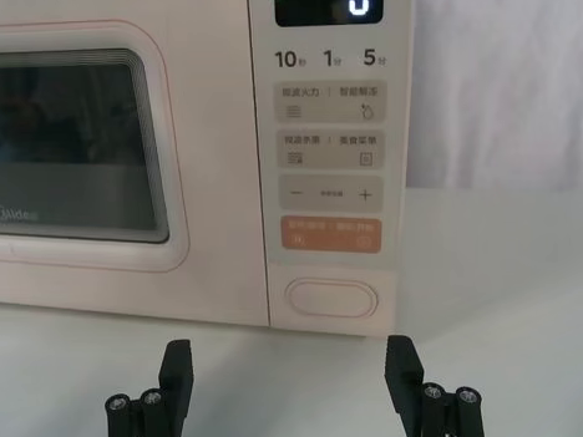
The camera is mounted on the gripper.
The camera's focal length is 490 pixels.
The span of the orange key along its longest direction is six centimetres.
From one end to the other, the plain pill-shaped button is roughly six centimetres.
In camera coordinates, the plain pill-shaped button has a depth of thirty-one centimetres.
Checking the cream microwave door against the display, the one with less depth is the display.
